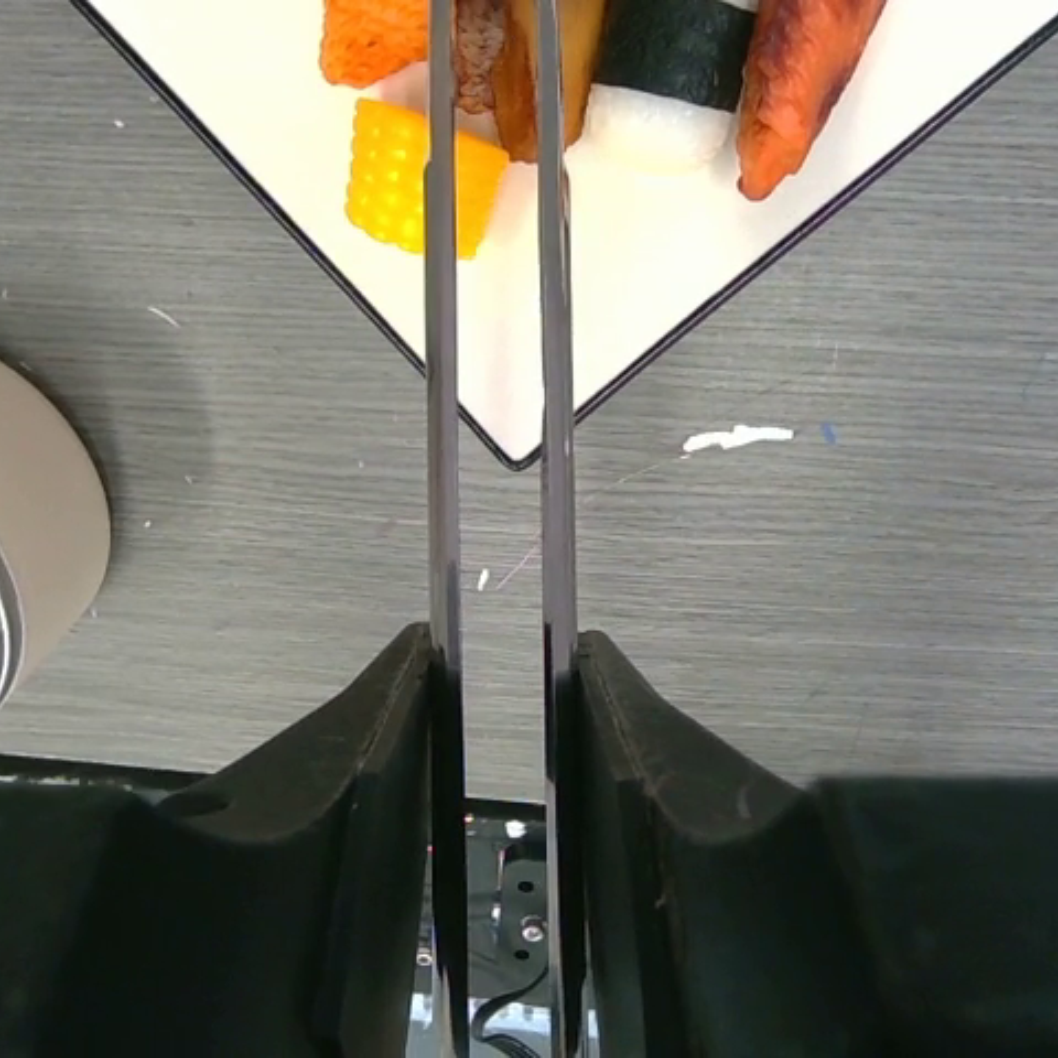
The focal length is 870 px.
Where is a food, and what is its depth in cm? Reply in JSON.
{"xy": [805, 49], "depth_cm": 16.8}
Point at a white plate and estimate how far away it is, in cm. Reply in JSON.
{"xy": [664, 243], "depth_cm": 21.4}
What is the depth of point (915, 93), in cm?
19.5
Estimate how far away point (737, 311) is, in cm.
23.7
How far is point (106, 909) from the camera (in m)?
0.04
